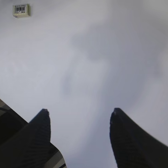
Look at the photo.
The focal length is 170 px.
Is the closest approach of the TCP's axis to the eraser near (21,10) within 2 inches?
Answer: no
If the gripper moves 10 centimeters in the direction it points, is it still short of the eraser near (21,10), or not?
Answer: yes
